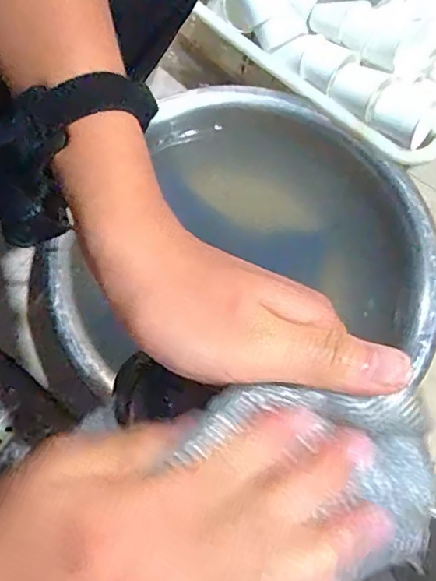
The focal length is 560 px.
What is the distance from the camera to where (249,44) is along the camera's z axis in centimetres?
74.8

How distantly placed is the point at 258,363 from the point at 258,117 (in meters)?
0.598

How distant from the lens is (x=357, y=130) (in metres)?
0.723

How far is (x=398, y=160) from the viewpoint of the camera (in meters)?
0.717

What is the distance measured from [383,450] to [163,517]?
3.85 inches

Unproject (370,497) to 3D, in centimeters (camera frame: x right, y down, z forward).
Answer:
(6.2, 8.2, 25.7)

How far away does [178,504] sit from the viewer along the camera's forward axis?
214 millimetres

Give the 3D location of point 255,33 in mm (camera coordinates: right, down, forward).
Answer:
(54, -368, 744)

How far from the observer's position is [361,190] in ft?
2.422

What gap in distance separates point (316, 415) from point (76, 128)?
15.9 centimetres

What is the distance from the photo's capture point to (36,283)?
0.781m

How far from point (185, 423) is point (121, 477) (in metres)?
0.030

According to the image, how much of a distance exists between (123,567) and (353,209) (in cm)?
61.8

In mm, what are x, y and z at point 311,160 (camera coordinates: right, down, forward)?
(126, -184, 752)

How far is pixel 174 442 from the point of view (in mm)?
223

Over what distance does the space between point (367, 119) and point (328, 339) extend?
0.571m

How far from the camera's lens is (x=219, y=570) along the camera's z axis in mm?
219

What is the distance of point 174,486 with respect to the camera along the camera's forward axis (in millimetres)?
215
